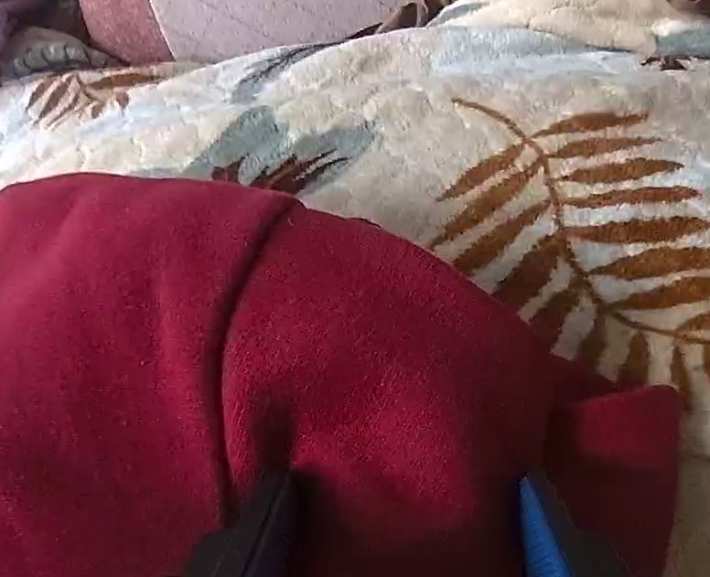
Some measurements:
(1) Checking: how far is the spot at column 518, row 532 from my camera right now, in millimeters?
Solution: 103 millimeters or so.
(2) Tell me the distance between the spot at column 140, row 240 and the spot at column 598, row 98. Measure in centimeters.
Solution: Estimated: 19.8 centimeters.
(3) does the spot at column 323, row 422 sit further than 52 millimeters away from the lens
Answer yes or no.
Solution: Yes.
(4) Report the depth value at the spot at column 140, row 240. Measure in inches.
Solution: Close to 5.6 inches.
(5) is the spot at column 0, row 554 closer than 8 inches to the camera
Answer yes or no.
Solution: Yes.
